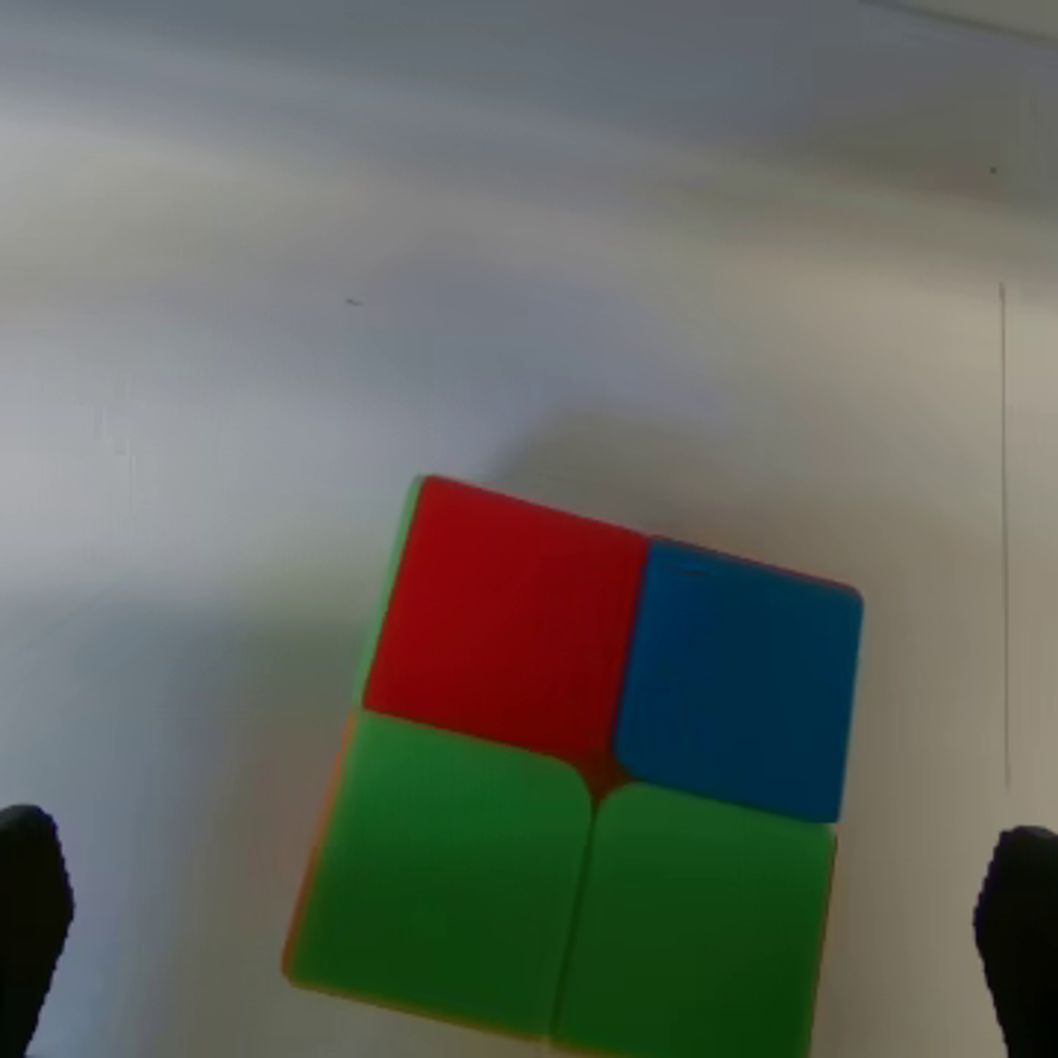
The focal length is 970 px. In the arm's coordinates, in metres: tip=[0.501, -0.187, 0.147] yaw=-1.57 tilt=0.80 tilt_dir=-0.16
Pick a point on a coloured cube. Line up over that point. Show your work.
Coloured cube: at (589, 777)
Spot straight below the gripper: (527, 833)
Offset right in the picture ≈ 0.006 m
Offset up in the picture ≈ 0.005 m
Picture right, in the arm's axes = (cos(yaw), sin(yaw)) = (cos(-1.57), sin(-1.57)) = (0.001, -1.000)
Picture up, in the arm's axes = (-sin(yaw), cos(yaw)) = (1.000, 0.001)
Move = offset right * picture right + offset up * picture up = 0.006 * (0.001, -1.000) + 0.005 * (1.000, 0.001) = (0.005, -0.006) m
New position = tip + move = (0.501, -0.187) + (0.005, -0.006) = (0.506, -0.193) m
Distance to move = sqrt(0.005^2 + (-0.006)^2) = 0.008 m
Already lined up (within 0.02 m)? 0.008 < 0.02, so yes
